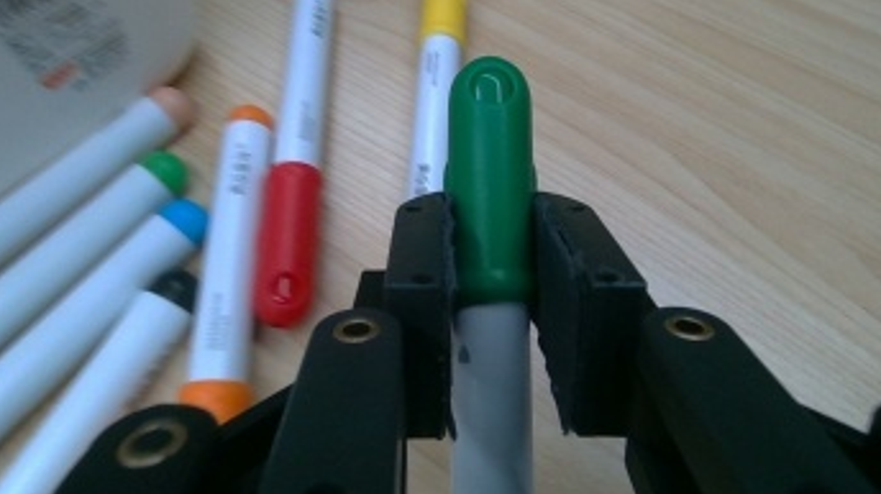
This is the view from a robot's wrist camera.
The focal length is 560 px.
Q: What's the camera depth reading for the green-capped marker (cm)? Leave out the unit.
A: 10.2
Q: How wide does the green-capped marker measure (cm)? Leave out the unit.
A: 1.7
